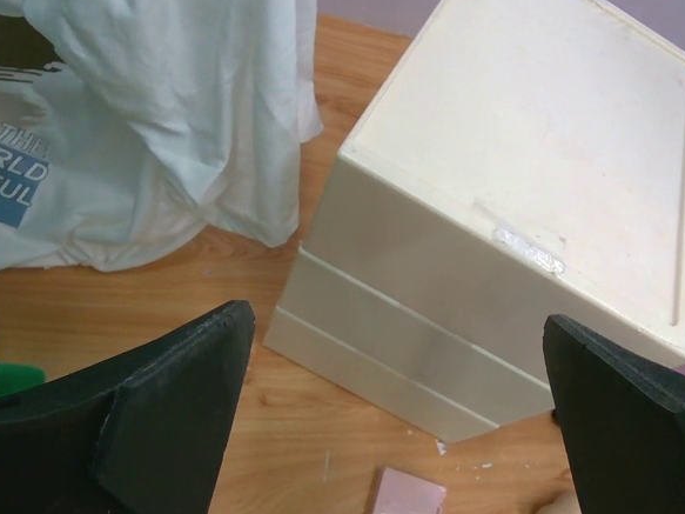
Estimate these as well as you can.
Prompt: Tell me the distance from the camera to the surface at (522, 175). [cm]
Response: 21.9 cm from the camera.

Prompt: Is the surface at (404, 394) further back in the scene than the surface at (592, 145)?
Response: yes

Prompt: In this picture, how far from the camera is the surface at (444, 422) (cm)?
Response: The depth is 36.5 cm.

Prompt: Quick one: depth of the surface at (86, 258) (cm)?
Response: The surface at (86, 258) sits about 37.6 cm away.

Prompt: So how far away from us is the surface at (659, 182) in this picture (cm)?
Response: 24.4 cm.

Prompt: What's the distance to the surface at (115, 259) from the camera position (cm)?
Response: 37.8 cm.

